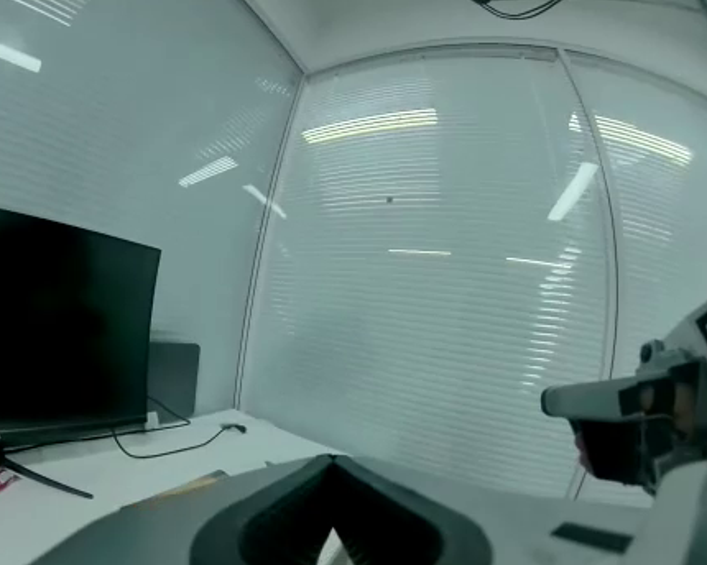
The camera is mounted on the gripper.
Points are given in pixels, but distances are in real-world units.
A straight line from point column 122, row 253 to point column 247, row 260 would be 54.4 cm long.
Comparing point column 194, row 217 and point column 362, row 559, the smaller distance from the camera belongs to point column 362, row 559.
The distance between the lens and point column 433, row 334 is 67.8 cm.
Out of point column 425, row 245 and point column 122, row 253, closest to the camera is point column 122, row 253.
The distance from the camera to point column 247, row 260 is 90.9 cm.
